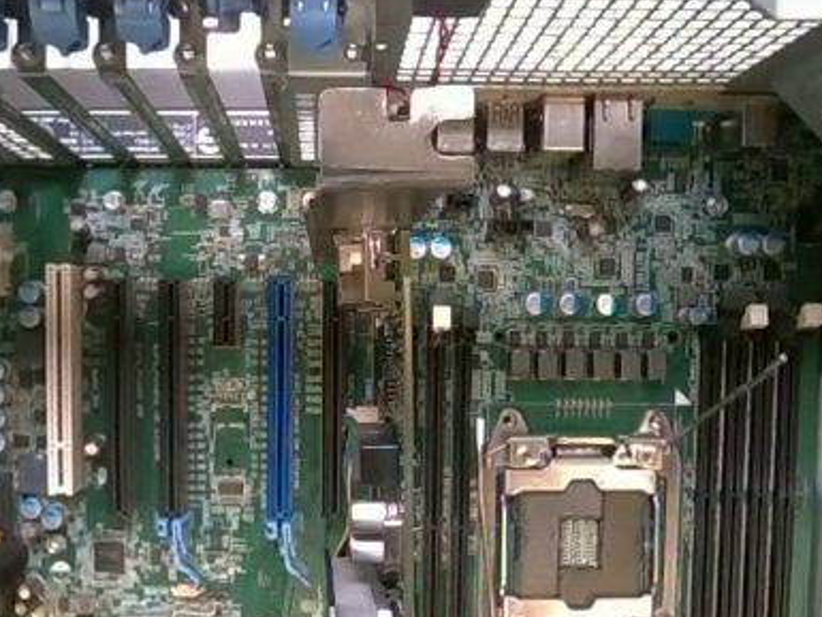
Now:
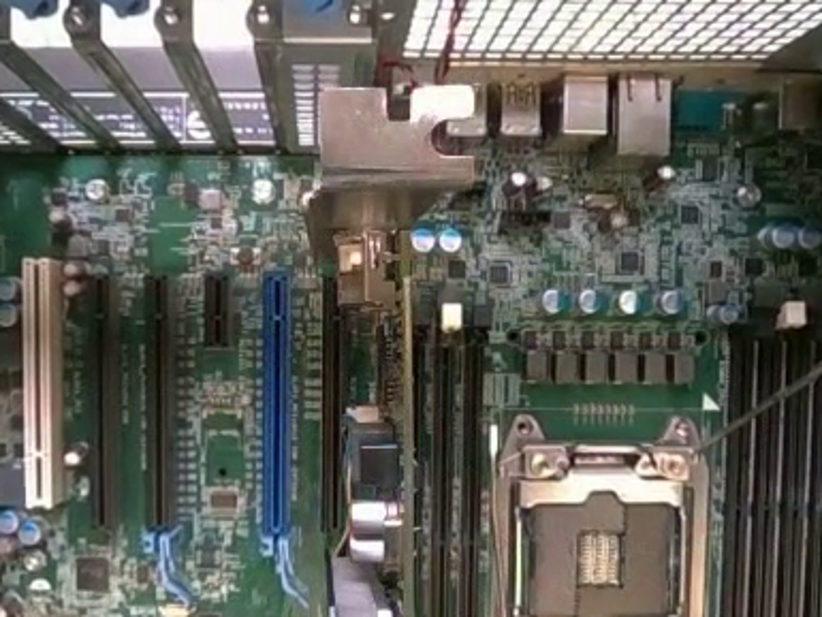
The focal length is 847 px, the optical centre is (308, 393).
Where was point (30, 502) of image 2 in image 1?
[52, 490]
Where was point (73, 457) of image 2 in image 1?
[92, 448]
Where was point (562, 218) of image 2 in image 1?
[544, 227]
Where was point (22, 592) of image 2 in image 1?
[44, 573]
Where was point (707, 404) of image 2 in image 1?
[679, 399]
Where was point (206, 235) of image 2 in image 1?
[214, 243]
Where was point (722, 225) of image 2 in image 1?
[692, 233]
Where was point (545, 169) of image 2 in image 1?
[528, 182]
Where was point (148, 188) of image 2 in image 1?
[161, 199]
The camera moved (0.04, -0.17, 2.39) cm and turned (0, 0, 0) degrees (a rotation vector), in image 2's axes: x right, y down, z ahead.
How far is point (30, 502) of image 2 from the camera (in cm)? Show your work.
Same point in image 1: (52, 490)
Lens distortion: small
Without the rotation = (52, 490) rotated by (0, 0, 0) degrees = (52, 490)
Disparity in x = 52 - 30 = 22 px
Pixels from centre = 52 - 308 = -256 px
Depth = (focal length * move right - pixels from centre * move ahead) / disparity = (847 * 0.04 - (-256) * 2.39) / 22 = (33.88 - (-611.84)) / 22 = 645.72 / 22 = 29.4 cm
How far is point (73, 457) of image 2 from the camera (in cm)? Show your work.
Same point in image 1: (92, 448)
Lens distortion: small
Without the rotation = (92, 448) rotated by (0, 0, 0) degrees = (92, 448)
Disparity in x = 92 - 73 = 19 px
Pixels from centre = 92 - 308 = -216 px
Depth = (focal length * move right - pixels from centre * move ahead) / disparity = (847 * 0.04 - (-216) * 2.39) / 19 = (33.88 - (-516.24)) / 19 = 550.12 / 19 = 29.0 cm
